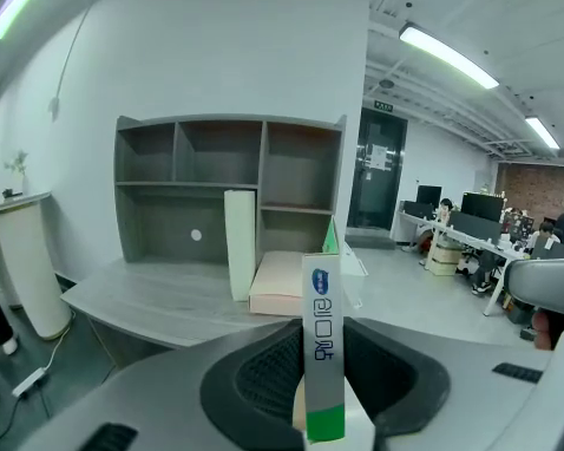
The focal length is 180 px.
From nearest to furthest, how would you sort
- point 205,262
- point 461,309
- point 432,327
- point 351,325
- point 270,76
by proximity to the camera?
point 351,325, point 270,76, point 205,262, point 432,327, point 461,309

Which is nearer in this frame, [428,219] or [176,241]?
[176,241]

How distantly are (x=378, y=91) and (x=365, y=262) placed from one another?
9.940ft

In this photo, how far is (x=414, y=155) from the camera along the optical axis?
2.954 meters

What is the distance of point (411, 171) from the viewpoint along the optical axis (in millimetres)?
3049

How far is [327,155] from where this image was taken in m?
0.644

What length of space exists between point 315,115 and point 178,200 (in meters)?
0.646

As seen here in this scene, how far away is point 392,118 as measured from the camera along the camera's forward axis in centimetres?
285.9

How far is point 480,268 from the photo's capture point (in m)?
1.575

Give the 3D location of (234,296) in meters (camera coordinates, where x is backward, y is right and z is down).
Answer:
(-0.530, -0.152, 0.217)

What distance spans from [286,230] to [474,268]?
12.555 ft

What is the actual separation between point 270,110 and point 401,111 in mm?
3382

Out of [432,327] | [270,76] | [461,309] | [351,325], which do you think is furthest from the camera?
[461,309]

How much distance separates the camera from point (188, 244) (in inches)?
30.58

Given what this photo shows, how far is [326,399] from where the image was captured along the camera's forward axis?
0.263 ft

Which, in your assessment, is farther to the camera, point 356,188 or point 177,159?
point 356,188

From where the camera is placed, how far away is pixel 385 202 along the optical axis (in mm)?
3300

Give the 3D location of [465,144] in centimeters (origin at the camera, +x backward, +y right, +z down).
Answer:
(-269.1, 423.5, -204.4)

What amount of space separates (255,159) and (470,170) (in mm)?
5244

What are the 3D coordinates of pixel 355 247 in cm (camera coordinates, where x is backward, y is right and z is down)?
(-315.1, 138.4, 41.2)

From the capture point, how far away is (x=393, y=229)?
129.77 inches

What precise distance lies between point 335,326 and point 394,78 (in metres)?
3.010

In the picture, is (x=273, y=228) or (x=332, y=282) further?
(x=273, y=228)
